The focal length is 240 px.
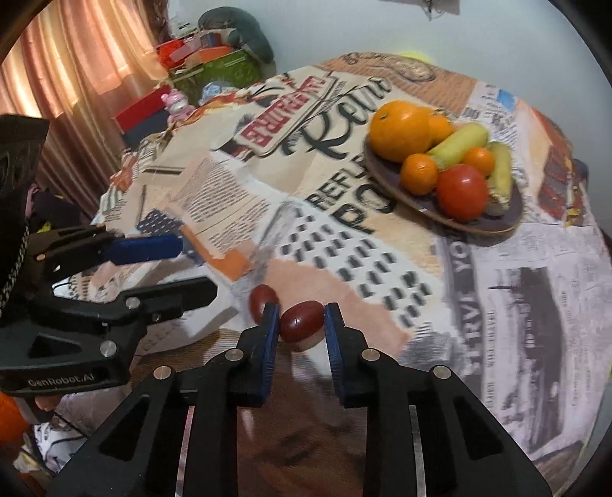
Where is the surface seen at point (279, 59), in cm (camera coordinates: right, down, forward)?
(-12.4, -125.8, 115.3)

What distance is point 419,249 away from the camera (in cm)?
16.7

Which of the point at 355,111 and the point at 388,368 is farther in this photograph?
the point at 355,111

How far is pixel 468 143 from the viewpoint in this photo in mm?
177

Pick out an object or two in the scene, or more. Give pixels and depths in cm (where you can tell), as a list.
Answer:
- small red fruit (301, 320): 11.8 cm
- worktop (516, 290)
- plate (386, 179): 19.5 cm

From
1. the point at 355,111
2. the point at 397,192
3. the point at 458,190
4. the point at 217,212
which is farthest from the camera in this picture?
the point at 355,111

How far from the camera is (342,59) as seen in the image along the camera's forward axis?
0.404 metres

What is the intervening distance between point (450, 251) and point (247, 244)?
0.547 feet

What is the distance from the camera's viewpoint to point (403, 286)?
5.96 inches

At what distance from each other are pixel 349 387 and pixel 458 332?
109 mm

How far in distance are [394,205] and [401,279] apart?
77 millimetres

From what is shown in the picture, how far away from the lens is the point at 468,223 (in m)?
0.161

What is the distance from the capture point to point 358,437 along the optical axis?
0.096 metres

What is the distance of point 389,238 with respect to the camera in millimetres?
176

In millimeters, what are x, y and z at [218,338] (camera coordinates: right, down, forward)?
(-51, 55, 139)

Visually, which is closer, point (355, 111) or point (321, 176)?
point (321, 176)

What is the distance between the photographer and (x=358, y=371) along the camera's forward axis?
0.073 metres

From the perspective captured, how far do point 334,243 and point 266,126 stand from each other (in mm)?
210
